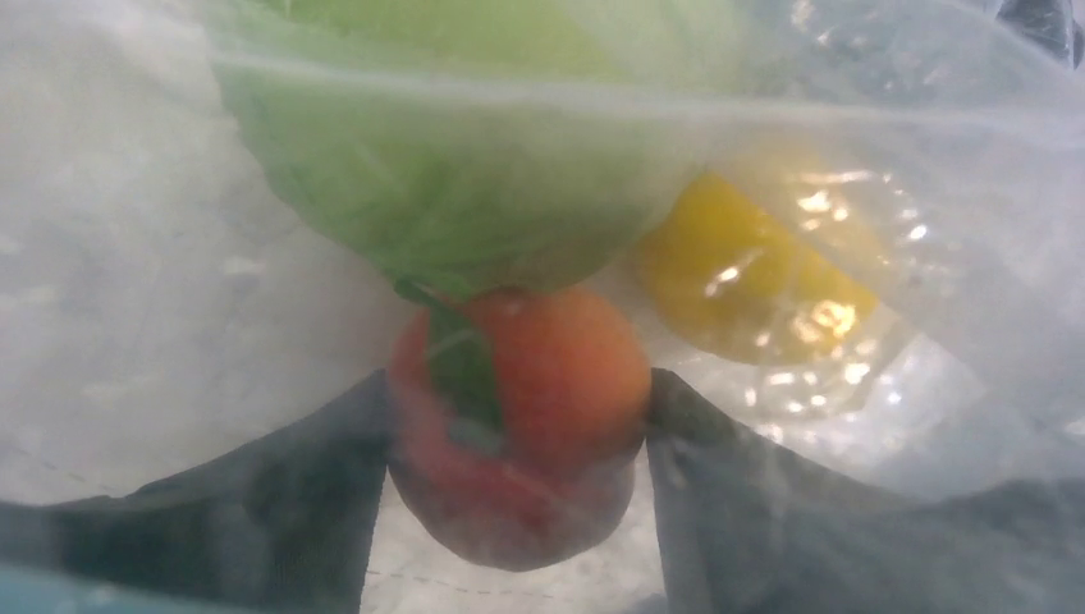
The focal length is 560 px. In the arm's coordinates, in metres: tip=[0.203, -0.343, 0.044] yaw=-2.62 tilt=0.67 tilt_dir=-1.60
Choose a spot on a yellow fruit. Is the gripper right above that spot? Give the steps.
Yellow fruit: at (751, 294)
Where the gripper would land: (520, 382)
Offset right in the image ≈ 0.076 m
Offset up in the image ≈ 0.016 m
Image right, in the arm's axes = (cos(yaw), sin(yaw)) = (cos(-2.62), sin(-2.62)) = (-0.867, -0.498)
Image up, in the arm's axes = (-sin(yaw), cos(yaw)) = (0.498, -0.867)
Move = offset right × image right + offset up × image up = 0.076 × (-0.867, -0.498) + 0.016 × (0.498, -0.867) = (-0.058, -0.052) m
New position = tip + move = (0.203, -0.343) + (-0.058, -0.052) = (0.145, -0.395) m
Distance to move = √((-0.058)² + (-0.052)²) = 0.078 m
Lined up (within 0.02 m)? 0.078 ≥ 0.02, so no
